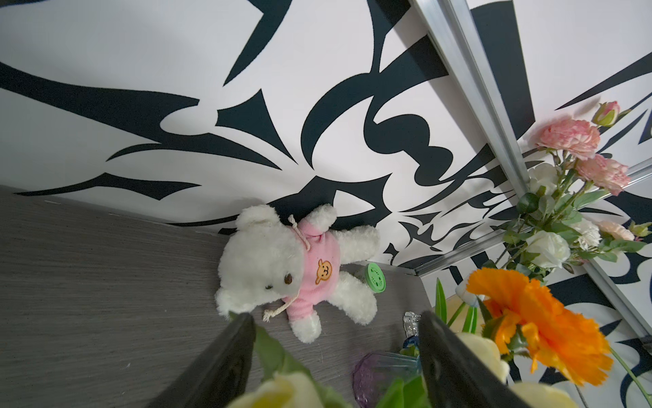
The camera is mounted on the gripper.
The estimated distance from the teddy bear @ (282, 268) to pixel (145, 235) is 18.8cm.
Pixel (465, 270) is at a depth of 81.2cm.
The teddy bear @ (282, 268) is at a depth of 31.2cm.
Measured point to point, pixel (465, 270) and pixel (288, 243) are 74.0cm apart.
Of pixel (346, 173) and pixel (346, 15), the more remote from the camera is pixel (346, 173).
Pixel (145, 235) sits 30.4cm from the camera.
